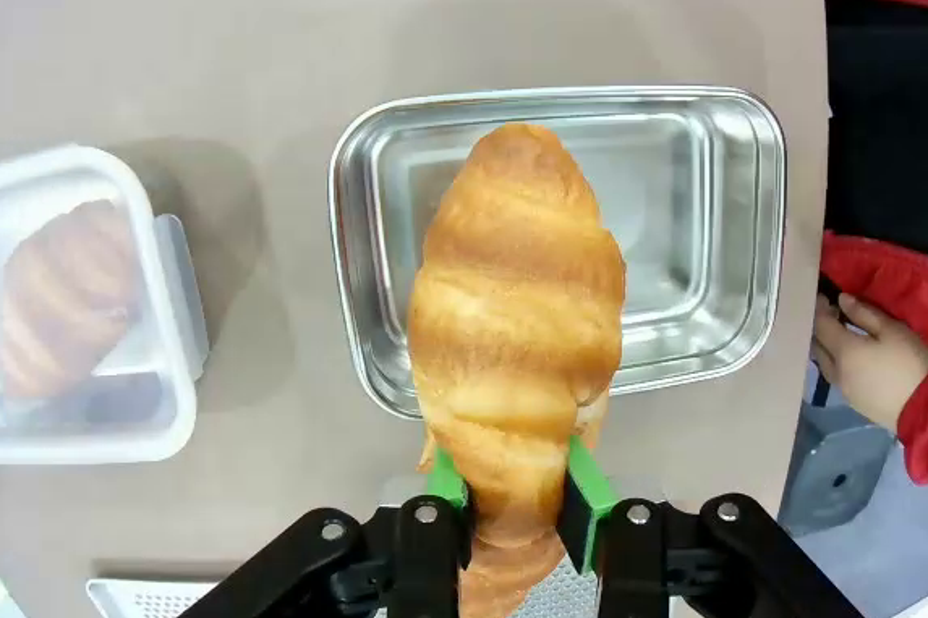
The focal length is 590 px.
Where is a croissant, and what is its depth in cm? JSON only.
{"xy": [514, 316], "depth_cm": 11.6}
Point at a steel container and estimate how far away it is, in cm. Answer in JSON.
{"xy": [760, 251], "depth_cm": 25.1}
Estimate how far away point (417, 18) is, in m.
0.239
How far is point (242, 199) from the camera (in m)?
0.248
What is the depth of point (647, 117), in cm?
26.3
